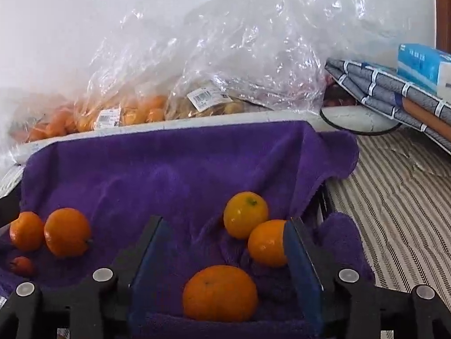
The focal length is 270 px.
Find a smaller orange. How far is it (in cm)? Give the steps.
Pixel: (265, 244)
Edges: (266, 221), (267, 266)
Size in the image = sqrt((267 - 266)^2 + (266 - 221)^2) = 45 px
Physical size ≈ 2.8 cm
Distance from the camera = focal length * physical size / size in the image = 270 * 2.8 / 45 = 16.8 cm
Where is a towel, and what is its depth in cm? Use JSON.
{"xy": [182, 176], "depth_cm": 26.8}
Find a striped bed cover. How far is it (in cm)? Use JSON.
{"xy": [430, 224], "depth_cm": 17.1}
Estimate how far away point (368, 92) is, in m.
0.278
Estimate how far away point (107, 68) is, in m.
0.415
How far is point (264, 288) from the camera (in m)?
0.153
